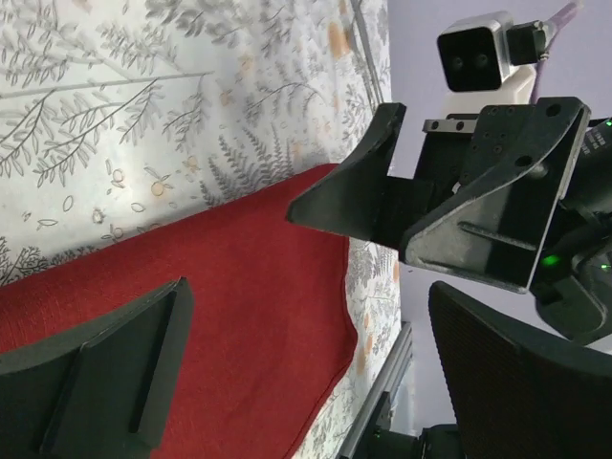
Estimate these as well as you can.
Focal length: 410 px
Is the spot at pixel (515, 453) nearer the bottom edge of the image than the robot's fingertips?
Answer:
Yes.
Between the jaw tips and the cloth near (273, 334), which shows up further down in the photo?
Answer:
The cloth near (273, 334) is further down in the photo.
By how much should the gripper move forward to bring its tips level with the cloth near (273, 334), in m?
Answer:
The cloth near (273, 334) lies ahead of the gripper tips, along the gripper axis, by 0.072 meters.
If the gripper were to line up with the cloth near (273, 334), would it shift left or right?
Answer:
With the gripper as reference, the cloth near (273, 334) sits to the left.
